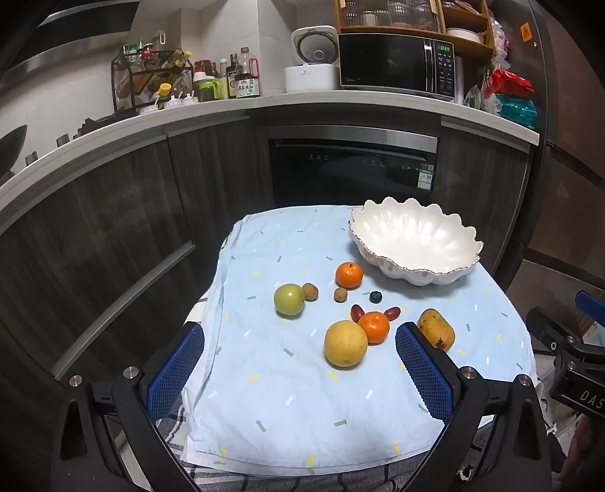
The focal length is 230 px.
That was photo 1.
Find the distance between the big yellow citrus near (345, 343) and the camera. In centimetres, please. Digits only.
24.8
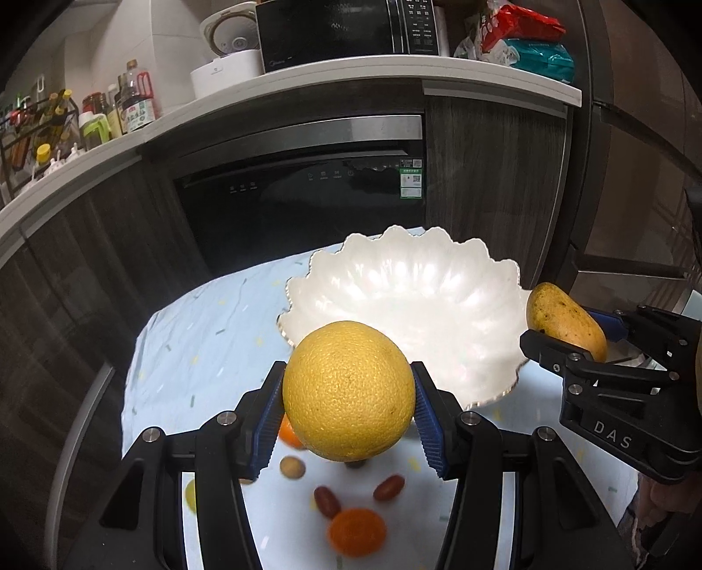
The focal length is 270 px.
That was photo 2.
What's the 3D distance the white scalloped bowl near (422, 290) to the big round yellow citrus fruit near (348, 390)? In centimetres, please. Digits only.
30.0
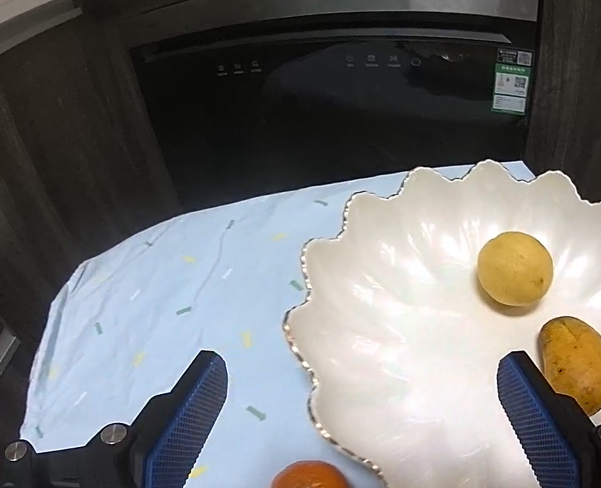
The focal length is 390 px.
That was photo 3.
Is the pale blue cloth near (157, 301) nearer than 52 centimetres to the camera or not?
yep
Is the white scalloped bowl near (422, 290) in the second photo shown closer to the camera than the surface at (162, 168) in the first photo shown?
yep
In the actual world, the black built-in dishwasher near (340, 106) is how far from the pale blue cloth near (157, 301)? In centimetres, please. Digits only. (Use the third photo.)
33.7
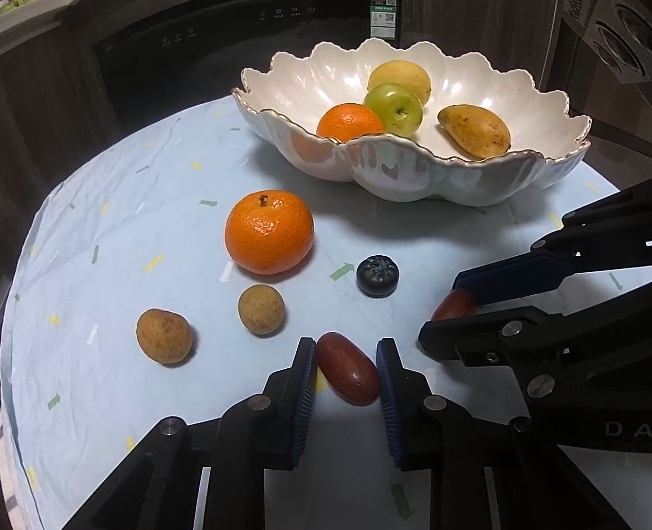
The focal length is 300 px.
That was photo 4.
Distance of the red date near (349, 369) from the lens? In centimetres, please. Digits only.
10.6
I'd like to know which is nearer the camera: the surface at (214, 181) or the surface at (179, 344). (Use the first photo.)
surface at (179, 344)
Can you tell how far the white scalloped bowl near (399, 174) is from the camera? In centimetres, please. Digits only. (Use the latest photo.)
12.8
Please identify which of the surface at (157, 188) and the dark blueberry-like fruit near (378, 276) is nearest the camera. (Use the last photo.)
dark blueberry-like fruit near (378, 276)
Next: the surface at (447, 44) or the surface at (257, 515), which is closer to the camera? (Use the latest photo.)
surface at (257, 515)
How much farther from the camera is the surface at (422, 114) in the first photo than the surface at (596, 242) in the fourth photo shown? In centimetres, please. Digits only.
42.6
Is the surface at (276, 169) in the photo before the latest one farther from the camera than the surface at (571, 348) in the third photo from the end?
yep
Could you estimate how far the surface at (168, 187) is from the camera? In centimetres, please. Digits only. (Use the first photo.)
52.0
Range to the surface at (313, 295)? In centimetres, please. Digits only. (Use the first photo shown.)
36.4
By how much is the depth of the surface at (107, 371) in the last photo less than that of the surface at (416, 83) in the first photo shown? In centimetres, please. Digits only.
45.5
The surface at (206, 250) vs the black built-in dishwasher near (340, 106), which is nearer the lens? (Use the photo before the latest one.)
surface at (206, 250)
